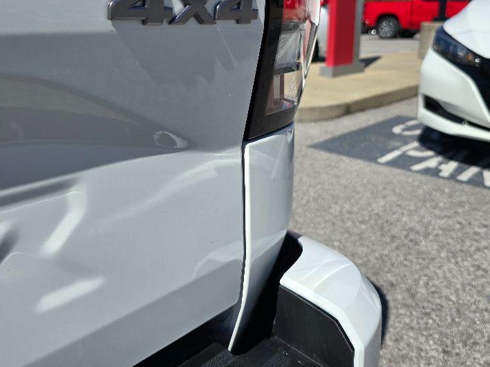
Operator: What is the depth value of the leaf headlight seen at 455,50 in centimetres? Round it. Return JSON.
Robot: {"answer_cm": 395}
